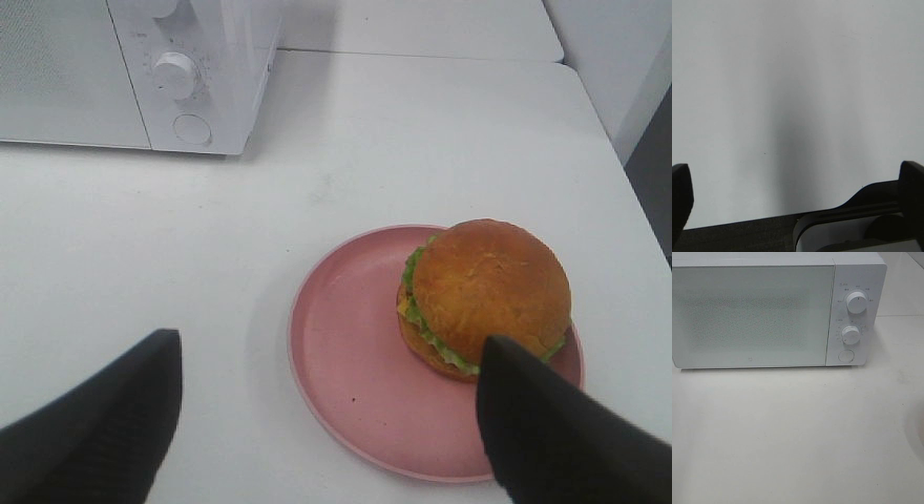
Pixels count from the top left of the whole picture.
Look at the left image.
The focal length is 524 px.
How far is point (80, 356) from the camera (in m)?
0.392
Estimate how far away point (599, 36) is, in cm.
61.1
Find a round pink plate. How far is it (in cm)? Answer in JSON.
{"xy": [336, 367], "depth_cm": 38.0}
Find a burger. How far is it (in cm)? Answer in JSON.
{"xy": [488, 289], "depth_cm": 30.5}
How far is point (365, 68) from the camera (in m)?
0.662
